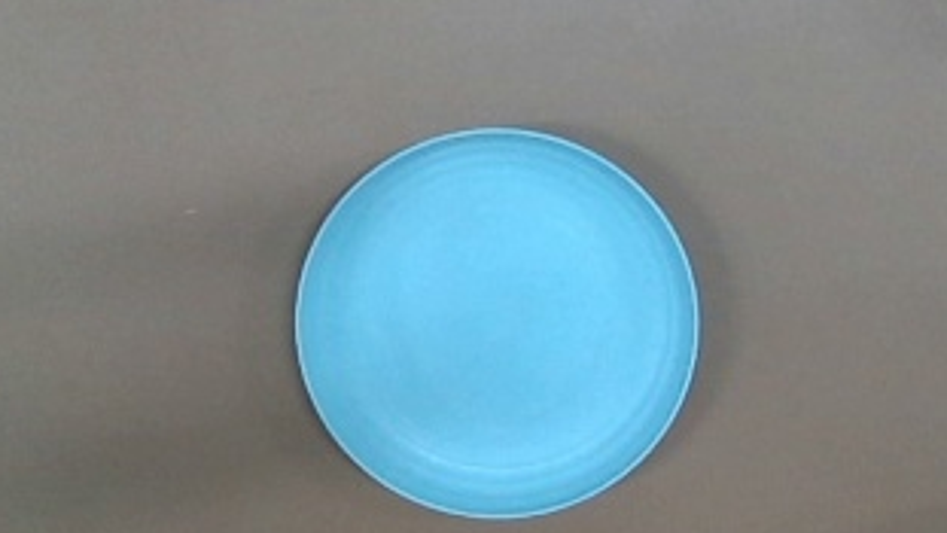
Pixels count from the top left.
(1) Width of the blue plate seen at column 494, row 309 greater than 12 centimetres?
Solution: Yes
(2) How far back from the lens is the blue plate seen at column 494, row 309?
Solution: Approximately 607 millimetres
